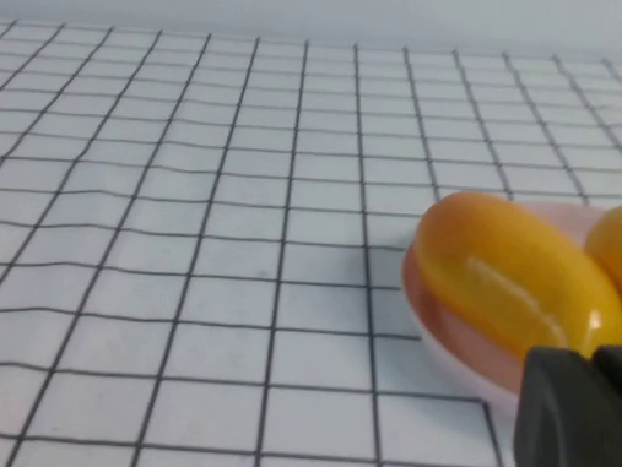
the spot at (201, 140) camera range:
21.2 inches
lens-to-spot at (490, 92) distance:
25.2 inches
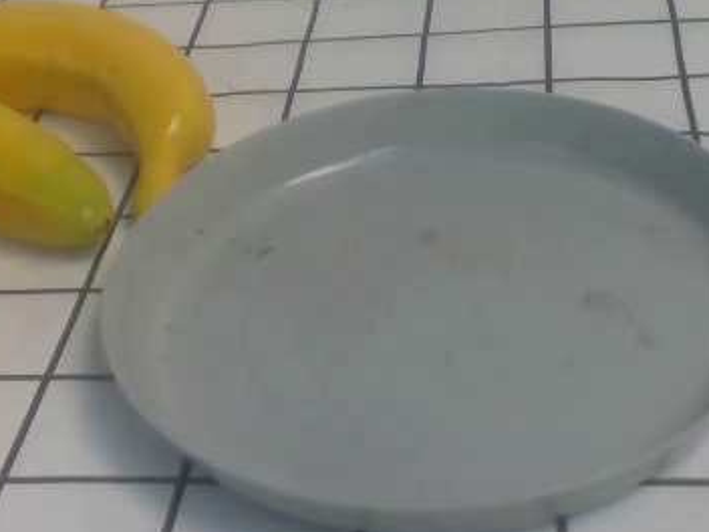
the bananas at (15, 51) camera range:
17.5 inches
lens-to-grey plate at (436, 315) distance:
13.8 inches
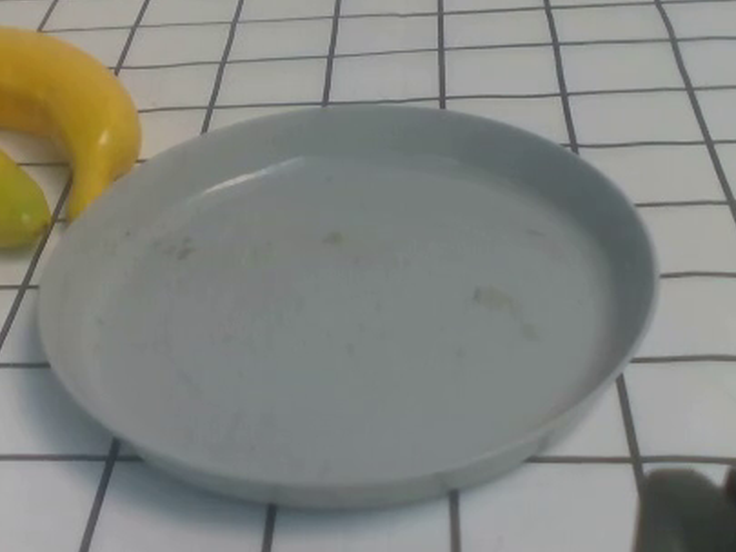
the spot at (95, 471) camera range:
12.0 inches
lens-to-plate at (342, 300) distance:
14.0 inches
